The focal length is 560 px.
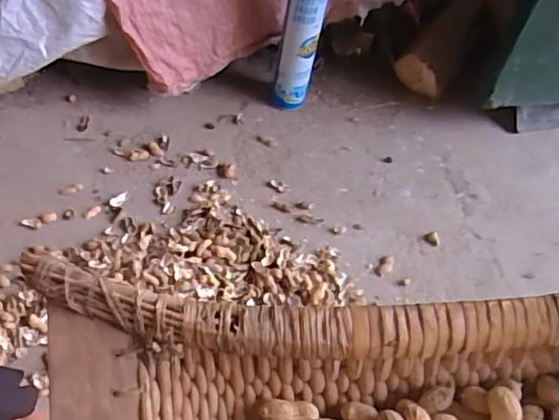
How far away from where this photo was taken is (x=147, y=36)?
0.987 metres

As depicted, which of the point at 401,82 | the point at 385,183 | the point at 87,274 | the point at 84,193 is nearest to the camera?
the point at 87,274

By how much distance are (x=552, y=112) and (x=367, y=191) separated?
1.352 ft

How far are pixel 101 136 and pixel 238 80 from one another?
1.075ft

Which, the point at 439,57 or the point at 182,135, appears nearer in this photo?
the point at 182,135

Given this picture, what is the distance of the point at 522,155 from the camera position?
1087 mm

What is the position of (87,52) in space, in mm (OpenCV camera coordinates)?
(-370, -303, 1049)

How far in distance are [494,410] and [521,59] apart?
2.673ft

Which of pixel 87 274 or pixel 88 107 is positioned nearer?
pixel 87 274

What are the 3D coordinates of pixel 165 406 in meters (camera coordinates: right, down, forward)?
(-0.073, 0.125, 0.343)

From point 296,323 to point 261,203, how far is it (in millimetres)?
628

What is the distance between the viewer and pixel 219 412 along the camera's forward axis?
1.161 ft

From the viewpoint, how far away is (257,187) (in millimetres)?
978

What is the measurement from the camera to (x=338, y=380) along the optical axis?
0.358m

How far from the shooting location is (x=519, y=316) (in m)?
0.328

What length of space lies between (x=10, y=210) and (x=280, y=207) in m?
0.453

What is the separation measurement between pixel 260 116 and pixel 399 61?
0.291 m

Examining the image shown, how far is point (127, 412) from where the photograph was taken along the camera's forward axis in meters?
0.335

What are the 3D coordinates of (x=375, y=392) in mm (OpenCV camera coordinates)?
(60, 117, 363)

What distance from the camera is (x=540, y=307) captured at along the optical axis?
32.8 centimetres

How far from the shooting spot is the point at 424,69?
1.135m

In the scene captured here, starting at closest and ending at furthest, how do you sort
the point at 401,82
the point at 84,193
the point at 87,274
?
1. the point at 87,274
2. the point at 84,193
3. the point at 401,82

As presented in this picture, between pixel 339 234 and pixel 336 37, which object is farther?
pixel 336 37
